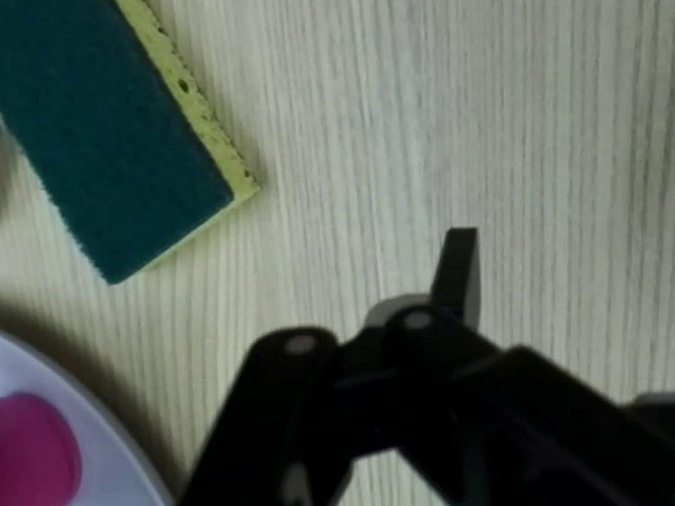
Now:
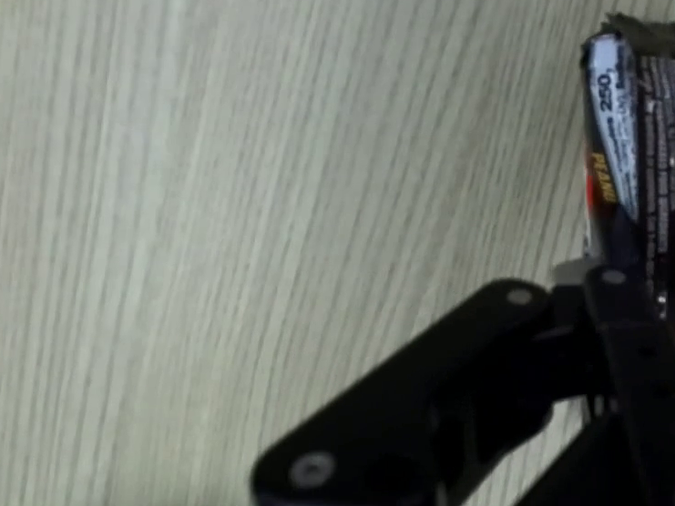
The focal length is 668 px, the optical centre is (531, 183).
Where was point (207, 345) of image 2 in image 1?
hidden
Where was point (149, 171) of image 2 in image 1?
hidden
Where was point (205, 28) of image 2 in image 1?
[441, 173]
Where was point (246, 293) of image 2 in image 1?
hidden
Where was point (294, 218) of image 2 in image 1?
[553, 319]
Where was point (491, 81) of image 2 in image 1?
out of view
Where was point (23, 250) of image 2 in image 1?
hidden
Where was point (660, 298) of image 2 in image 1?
on the gripper
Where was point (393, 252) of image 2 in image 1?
[649, 331]
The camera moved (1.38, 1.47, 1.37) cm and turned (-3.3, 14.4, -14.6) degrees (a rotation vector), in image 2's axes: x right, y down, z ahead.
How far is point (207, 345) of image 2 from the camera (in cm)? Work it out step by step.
Match in image 1: hidden, so can't triangulate
Depth ≈ 20.9 cm
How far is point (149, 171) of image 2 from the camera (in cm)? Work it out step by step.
Match in image 1: hidden, so can't triangulate
Depth ≈ 20.0 cm
